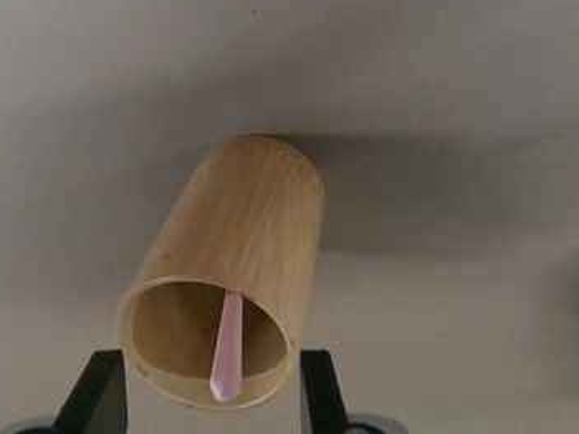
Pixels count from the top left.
Confirm or deny: the wooden cup is wider than 140 mm.
no
What size is the wooden cup along its longest edge, in mm? Digits only.
143
camera to the wooden cup distance pls
Use mm. Digits only.
290
